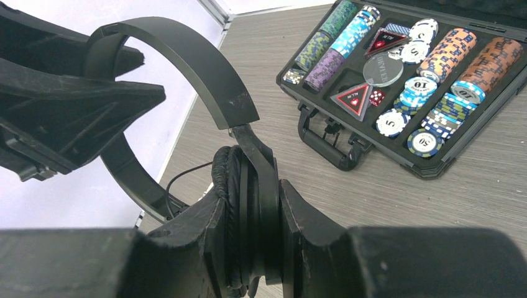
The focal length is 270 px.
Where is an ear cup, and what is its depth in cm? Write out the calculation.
Pixel: (227, 156)
Endpoints: (226, 275), (227, 146)
Size in pixels = √((227 − 226)² + (275 − 146)²) = 129 px
Actual size ≈ 5.9 cm
Distance = focal length × actual size ÷ size in pixels = 270 × 5.9 ÷ 129 = 12.3 cm
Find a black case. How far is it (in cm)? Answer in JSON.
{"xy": [450, 15], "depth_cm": 38.5}
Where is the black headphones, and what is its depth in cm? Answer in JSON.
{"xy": [244, 162], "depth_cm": 12.3}
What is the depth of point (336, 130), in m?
0.449
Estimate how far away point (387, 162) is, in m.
0.417
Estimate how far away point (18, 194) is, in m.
0.568
